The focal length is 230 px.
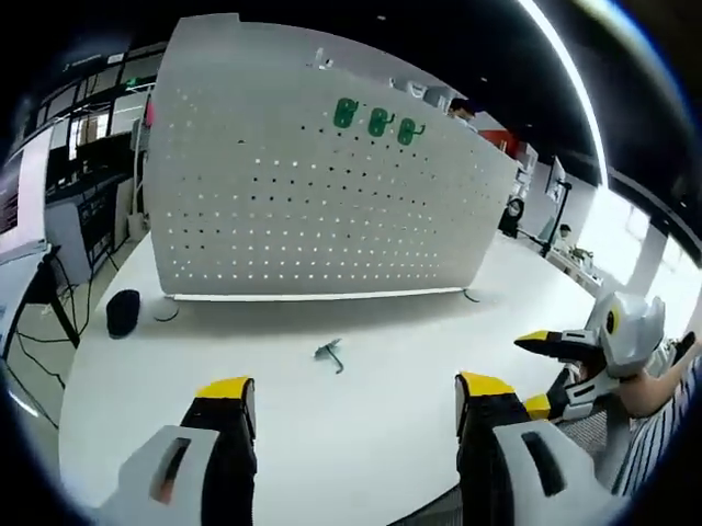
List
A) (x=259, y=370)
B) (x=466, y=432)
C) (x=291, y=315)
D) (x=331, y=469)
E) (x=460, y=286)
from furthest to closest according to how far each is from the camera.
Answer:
(x=460, y=286), (x=291, y=315), (x=259, y=370), (x=331, y=469), (x=466, y=432)

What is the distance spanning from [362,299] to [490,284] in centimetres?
48.8

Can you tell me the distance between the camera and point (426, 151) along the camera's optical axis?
1.098 feet

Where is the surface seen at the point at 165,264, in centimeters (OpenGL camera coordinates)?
(-29.6, 0.9, -27.8)

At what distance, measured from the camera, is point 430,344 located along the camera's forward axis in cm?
37.6

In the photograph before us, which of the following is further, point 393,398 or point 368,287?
point 368,287

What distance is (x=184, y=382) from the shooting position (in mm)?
205

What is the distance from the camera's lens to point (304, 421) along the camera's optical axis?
0.717 feet

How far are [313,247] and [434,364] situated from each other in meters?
0.27

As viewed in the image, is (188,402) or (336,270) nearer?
(188,402)

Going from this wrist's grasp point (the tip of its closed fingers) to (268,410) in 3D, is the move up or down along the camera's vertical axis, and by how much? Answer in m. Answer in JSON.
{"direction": "down", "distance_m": 0.110}

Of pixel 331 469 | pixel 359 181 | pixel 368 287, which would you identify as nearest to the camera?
pixel 331 469

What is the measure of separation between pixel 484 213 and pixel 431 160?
0.684 feet

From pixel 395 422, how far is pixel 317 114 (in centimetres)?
40.5

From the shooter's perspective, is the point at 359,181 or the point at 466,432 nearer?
the point at 466,432

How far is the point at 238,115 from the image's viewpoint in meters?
0.22

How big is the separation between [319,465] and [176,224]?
355mm

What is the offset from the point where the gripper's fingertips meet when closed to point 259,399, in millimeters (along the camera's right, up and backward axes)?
(-107, -102, -103)

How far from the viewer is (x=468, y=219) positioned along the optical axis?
453 millimetres

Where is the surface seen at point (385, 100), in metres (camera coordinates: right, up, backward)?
(0.047, 0.245, -0.268)

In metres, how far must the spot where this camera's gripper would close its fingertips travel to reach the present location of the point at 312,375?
0.18

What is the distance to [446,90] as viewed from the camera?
6.476 ft

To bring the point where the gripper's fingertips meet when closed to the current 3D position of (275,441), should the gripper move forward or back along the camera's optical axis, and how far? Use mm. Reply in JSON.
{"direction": "forward", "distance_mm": 63}

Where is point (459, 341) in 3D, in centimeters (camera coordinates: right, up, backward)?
(20.2, -13.6, -39.7)

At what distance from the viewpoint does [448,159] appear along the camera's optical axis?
355 millimetres

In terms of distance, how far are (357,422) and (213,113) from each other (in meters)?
0.42

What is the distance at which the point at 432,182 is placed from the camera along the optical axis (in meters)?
0.37
